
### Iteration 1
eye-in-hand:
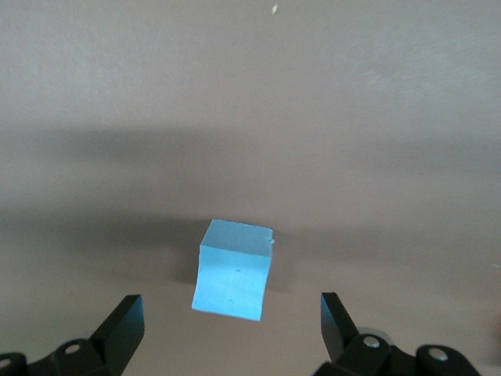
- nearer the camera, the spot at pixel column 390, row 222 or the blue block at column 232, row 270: The blue block at column 232, row 270.

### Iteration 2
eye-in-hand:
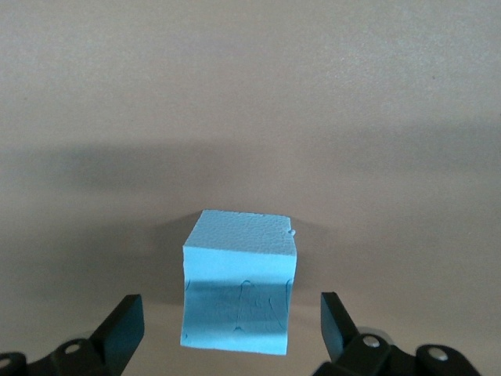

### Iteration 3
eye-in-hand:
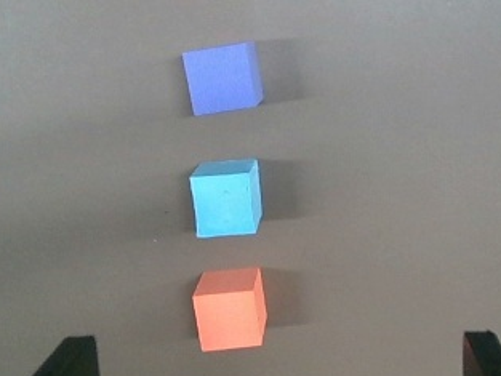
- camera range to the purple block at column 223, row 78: 0.573 metres.
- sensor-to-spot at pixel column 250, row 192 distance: 0.594 metres.
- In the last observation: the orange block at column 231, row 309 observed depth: 0.641 metres.
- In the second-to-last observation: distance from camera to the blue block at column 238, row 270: 0.149 metres.
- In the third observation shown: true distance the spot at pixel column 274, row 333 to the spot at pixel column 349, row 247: 0.131 metres.
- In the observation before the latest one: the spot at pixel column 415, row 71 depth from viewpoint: 0.177 metres.
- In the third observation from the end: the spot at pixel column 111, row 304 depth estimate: 0.325 metres.
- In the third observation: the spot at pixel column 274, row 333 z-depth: 0.707 metres.
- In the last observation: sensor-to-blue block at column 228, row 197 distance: 0.597 metres.
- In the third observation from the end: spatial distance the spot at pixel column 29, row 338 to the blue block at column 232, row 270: 0.280 metres.
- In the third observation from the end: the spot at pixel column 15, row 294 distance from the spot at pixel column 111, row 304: 0.104 metres.
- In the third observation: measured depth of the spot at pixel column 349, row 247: 0.666 metres.
